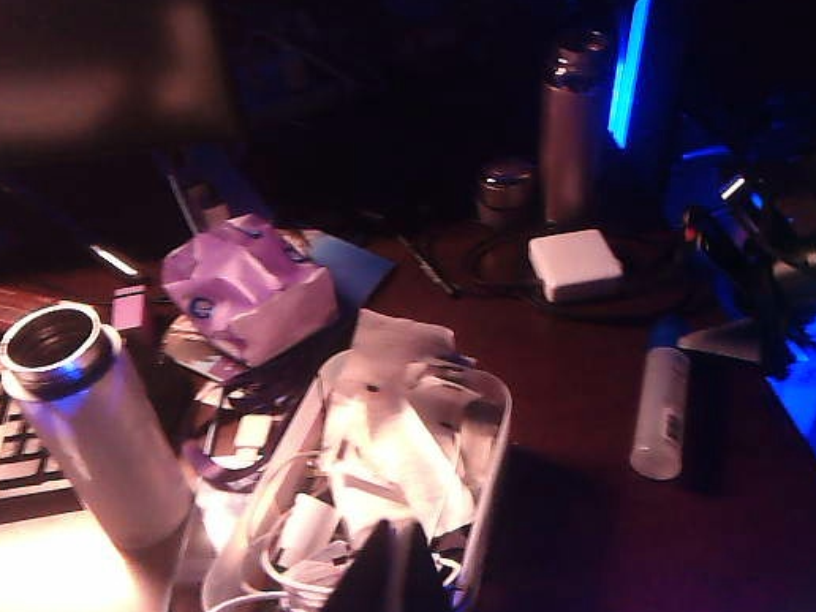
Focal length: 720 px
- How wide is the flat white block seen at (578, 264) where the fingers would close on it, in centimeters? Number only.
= 9.0
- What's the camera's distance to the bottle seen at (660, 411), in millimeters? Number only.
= 583
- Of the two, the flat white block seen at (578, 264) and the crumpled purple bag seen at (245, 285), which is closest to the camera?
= crumpled purple bag
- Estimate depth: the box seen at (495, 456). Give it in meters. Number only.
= 0.505
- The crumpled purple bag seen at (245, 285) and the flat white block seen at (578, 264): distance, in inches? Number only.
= 12.8
